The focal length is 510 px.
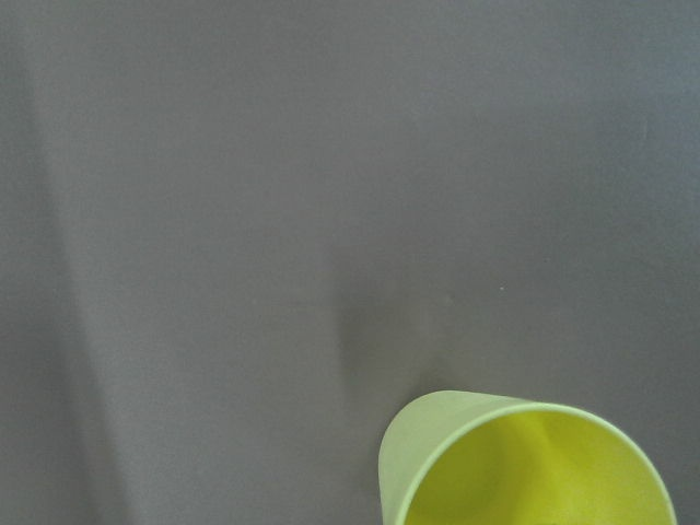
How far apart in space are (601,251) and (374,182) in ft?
0.340

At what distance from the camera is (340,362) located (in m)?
0.206

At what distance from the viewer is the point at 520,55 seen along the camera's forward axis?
0.225m

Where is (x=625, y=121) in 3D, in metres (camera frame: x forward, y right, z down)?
(0.228, 0.123, -0.064)

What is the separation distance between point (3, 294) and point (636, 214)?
26.3 centimetres

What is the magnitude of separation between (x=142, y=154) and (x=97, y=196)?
0.079 feet

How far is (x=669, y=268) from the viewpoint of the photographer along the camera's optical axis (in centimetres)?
22.5

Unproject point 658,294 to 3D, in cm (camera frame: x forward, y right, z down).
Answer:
(22.3, 13.6, 1.3)

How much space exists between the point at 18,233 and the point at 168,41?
9.7 centimetres

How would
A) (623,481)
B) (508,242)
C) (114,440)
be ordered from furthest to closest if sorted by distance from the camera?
(508,242)
(114,440)
(623,481)

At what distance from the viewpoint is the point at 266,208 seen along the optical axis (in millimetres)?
208

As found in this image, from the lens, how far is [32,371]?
7.62 inches

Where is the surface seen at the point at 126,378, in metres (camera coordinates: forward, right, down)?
(0.197, -0.087, 0.044)

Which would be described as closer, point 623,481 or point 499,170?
point 623,481

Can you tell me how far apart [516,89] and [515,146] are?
26 millimetres

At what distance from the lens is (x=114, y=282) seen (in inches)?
7.84

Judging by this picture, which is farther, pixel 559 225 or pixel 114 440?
pixel 559 225

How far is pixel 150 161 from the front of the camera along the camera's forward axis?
0.204 meters

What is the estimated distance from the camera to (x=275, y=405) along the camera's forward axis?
20.2cm

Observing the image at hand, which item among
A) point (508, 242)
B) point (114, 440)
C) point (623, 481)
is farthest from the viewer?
point (508, 242)

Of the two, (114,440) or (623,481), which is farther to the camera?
(114,440)

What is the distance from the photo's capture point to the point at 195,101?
0.208m

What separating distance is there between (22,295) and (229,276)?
0.078 meters
